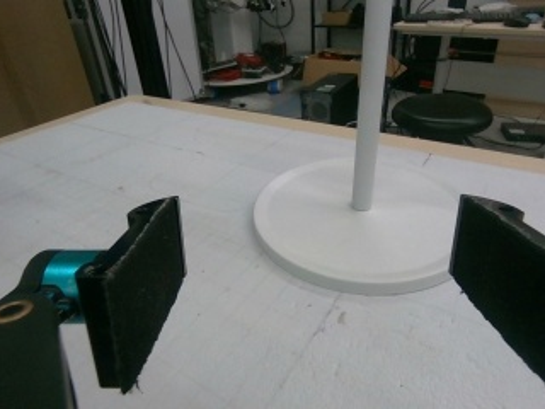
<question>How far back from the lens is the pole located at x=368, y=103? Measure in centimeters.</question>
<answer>approximately 29.6cm</answer>
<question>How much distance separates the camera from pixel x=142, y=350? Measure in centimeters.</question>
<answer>approximately 7.4cm</answer>
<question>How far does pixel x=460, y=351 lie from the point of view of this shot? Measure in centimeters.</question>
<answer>approximately 22.7cm</answer>
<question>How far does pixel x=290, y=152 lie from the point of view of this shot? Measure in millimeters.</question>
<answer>approximately 494mm</answer>
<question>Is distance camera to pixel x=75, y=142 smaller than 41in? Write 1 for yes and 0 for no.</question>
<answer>1</answer>
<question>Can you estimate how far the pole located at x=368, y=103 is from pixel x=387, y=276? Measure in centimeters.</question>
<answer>approximately 13.8cm</answer>
